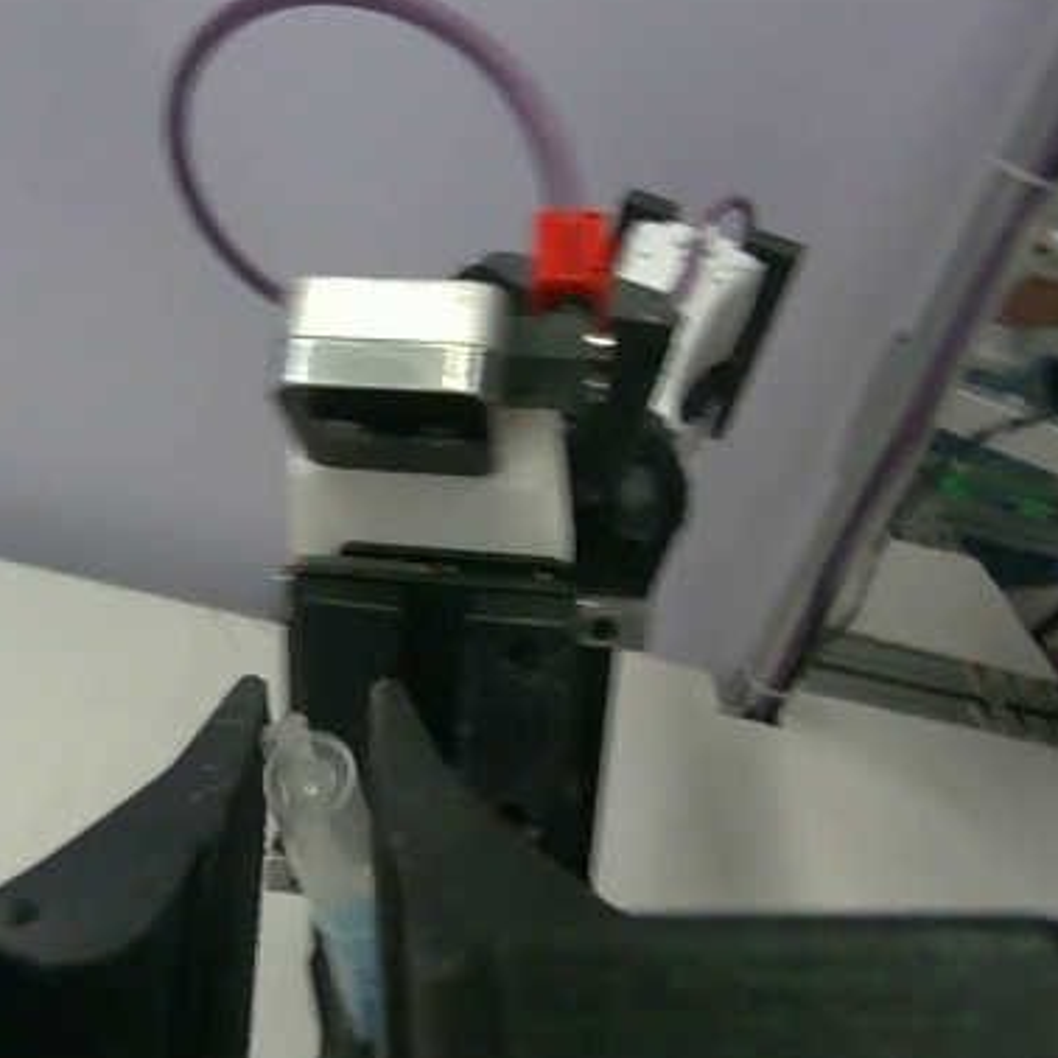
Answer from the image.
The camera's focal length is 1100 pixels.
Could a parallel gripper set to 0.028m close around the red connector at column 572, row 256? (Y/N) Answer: Y.
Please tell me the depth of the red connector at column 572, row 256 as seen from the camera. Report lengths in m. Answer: 0.206m.
